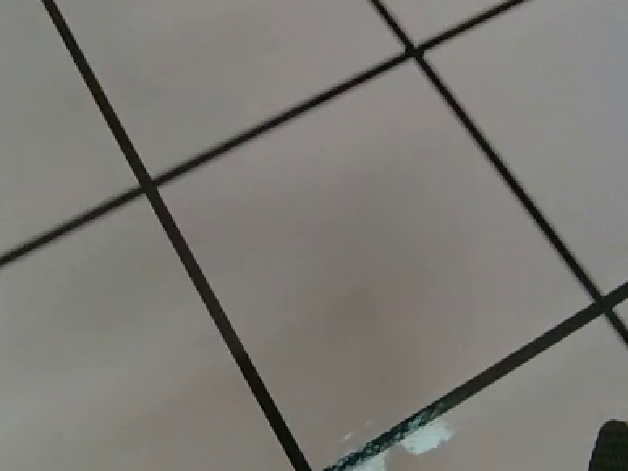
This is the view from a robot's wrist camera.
In this photo, of the small white scuff @ (424,437) and the spot at pixel (407,38), the more distant one is the spot at pixel (407,38).
In this photo, of the spot at pixel (441,282) and the spot at pixel (531,20), the more distant one is the spot at pixel (531,20).
In this photo, of the spot at pixel (193,138) and the spot at pixel (159,441), the more distant one is the spot at pixel (193,138).
The camera sees the spot at pixel (190,140) at a depth of 21 centimeters.
The z-distance from the camera to the spot at pixel (458,211) is 20 centimeters.
